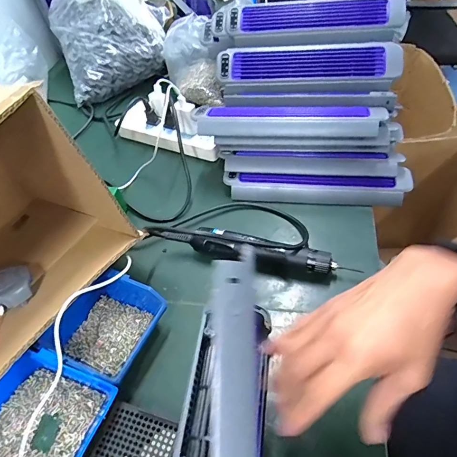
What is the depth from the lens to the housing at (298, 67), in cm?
60.9
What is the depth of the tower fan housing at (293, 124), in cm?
57.4
